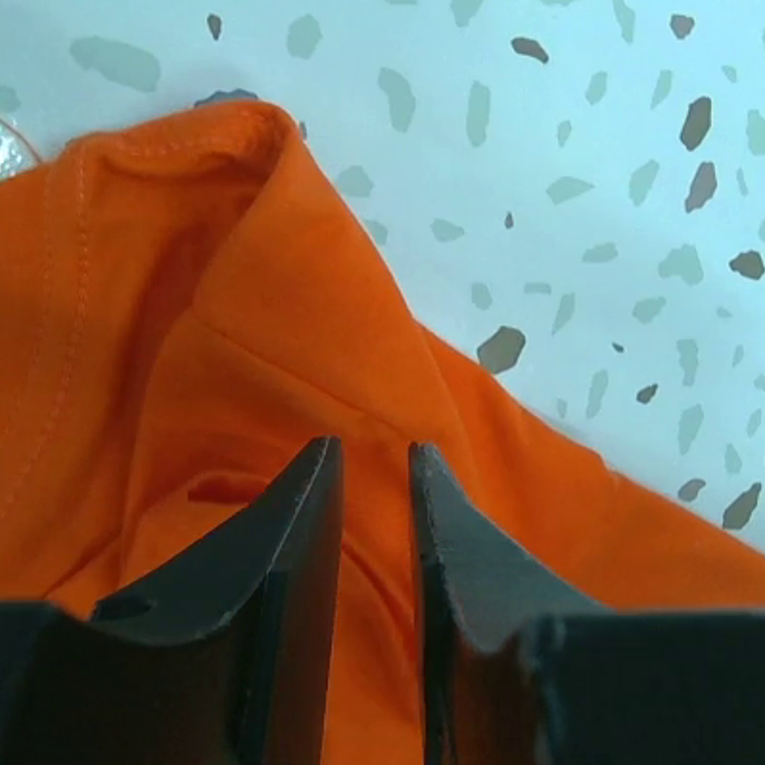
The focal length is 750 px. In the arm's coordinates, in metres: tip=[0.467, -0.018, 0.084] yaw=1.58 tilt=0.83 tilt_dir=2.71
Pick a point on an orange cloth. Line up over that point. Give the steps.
Orange cloth: pixel (175, 288)
Where the gripper would land: (304, 408)
Error right in the picture ≈ -0.029 m
Error up in the picture ≈ 0.029 m
Picture right, in the arm's axes = (cos(yaw), sin(yaw)) = (cos(1.58), sin(1.58)) = (-0.009, 1.000)
Picture up, in the arm's axes = (-sin(yaw), cos(yaw)) = (-1.000, -0.009)
Move = error right × picture right + error up × picture up = -0.029 × (-0.009, 1.000) + 0.029 × (-1.000, -0.009) = (-0.029, -0.029) m
Target = tip + move = (0.467, -0.018) + (-0.029, -0.029) = (0.438, -0.047) m
Length of the move = √((-0.029)² + (-0.029)²) = 0.041 m
Lined up already (within 0.02 m)? 0.041 ≥ 0.02, so no
